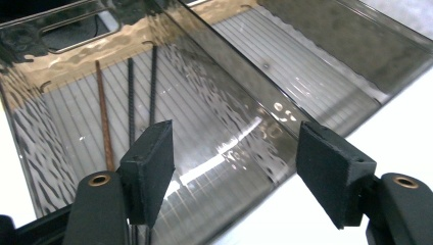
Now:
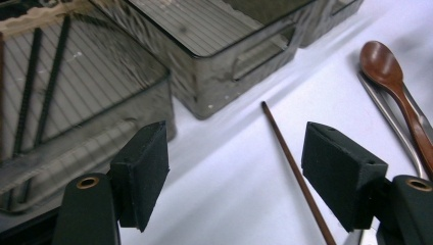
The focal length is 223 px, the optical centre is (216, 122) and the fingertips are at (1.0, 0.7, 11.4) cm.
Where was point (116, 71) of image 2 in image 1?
[208, 110]
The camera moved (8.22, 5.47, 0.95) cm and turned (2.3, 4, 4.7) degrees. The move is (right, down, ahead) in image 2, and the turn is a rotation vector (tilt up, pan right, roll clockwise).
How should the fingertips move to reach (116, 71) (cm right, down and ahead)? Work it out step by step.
In image 1: (208, 110)
Lens distortion: small
Corrected for the turn = (208, 110) rotated by (-2.3, -4, -4.7) degrees = (192, 120)
Shift in x = 192 − 116 = 76 px
Pixels from centre = 192 − 216 = -24 px
Depth = (focal length × move right − pixels from centre × move ahead) ÷ shift = (223 × 8.22 − (-24) × 0.95) ÷ 76 = (1833.06 − (-22.8)) ÷ 76 = 1855.86 ÷ 76 = 24.4 cm
Right of the camera = (x − centre x) × depth ÷ focal length = (116 − 216) × 24.4 ÷ 223 = -10.9 cm
Down from the camera = (y − centre y) × depth ÷ focal length = (71 − 122) × 24.4 ÷ 223 = -5.6 cm
From the fingertips = (right, down, depth) − fingertips = (-10.9, -5.6, 24.4) − (1.0, 0.7, 11.4) = (-11.9, -6.3, 13.0) cm
Would the fingertips close on that exact spot? no
